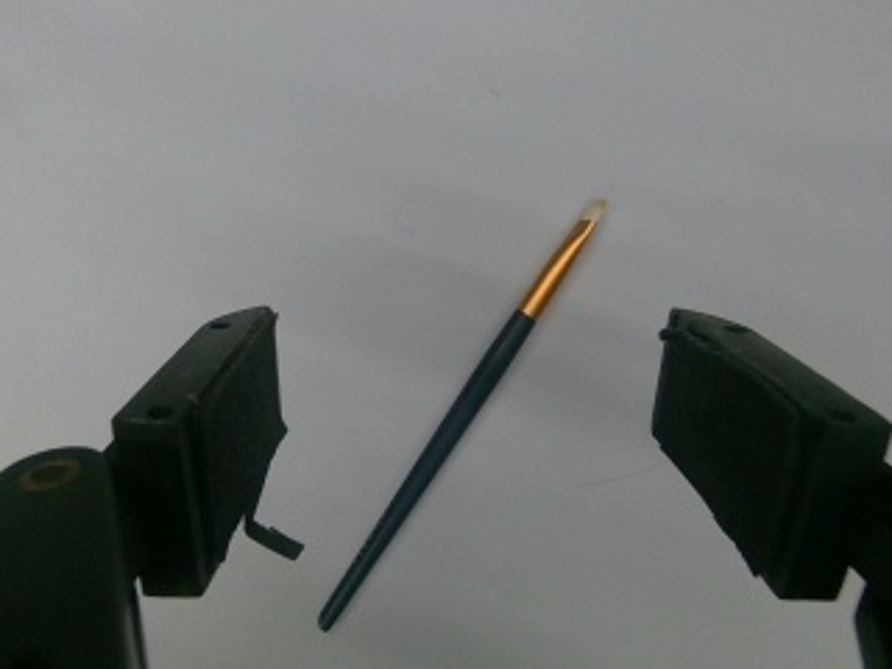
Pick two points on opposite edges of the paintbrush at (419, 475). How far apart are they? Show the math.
Physical span ≈ 15.6 cm
Opposite edges: (319, 626), (602, 202)
Span in the image = √((602 − 319)² + (626 − 202)²) = 510 px
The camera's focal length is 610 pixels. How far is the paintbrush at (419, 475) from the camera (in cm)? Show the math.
Depth = focal length × physical span / span in the image = 610 × 15.6 / 510 = 18.7 cm
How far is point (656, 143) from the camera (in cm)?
19.4
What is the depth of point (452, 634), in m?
0.18
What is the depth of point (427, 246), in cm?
19.3
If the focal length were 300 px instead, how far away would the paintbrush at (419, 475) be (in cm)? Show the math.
Depth = focal length × physical span / span in the image = 300 × 15.6 / 510 = 9.2 cm
